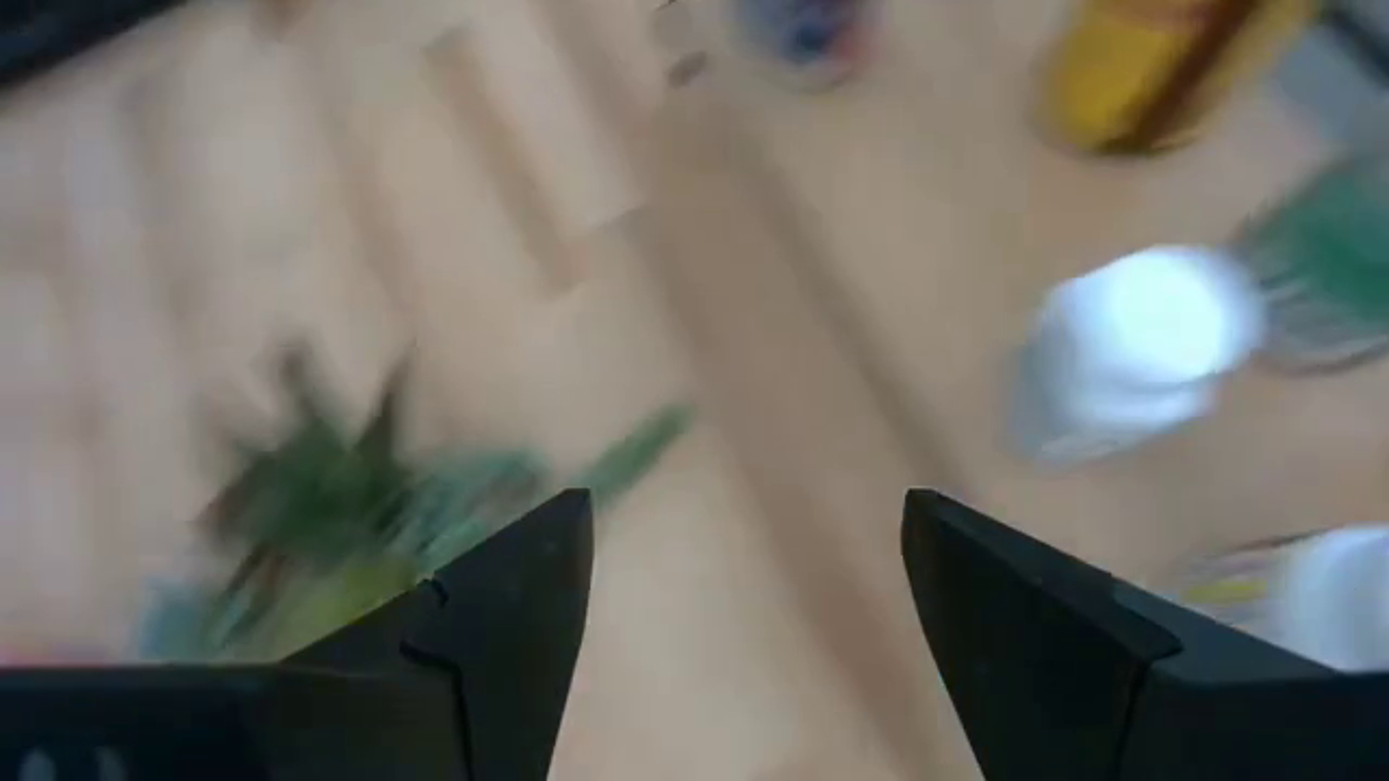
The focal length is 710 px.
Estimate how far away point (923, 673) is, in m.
0.290
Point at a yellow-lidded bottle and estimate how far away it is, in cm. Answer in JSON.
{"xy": [1155, 57], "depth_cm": 23.7}
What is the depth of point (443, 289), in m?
0.381
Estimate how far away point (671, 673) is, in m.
0.305
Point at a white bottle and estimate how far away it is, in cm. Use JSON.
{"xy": [1151, 324], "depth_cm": 18.9}
